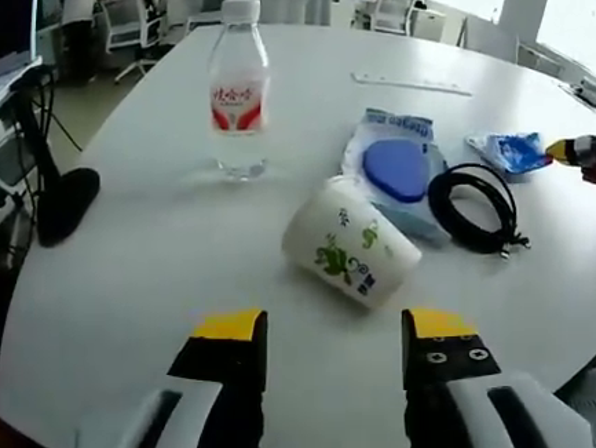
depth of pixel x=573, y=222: 26.4 cm
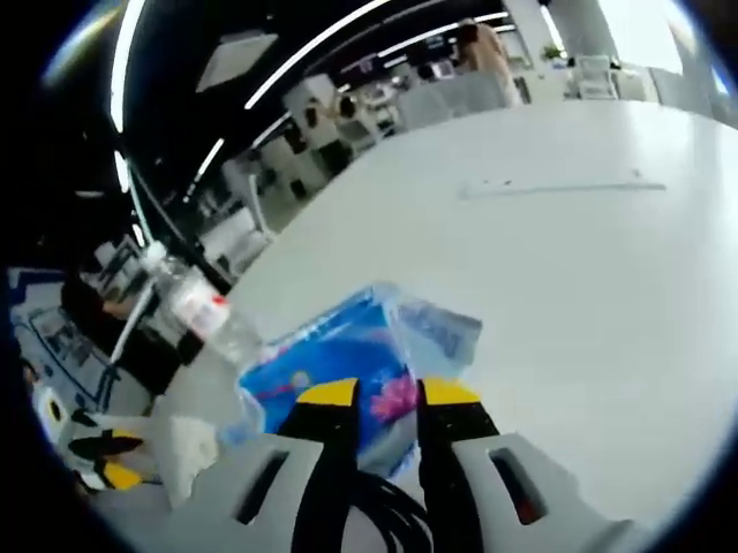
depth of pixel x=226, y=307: 22.8 cm
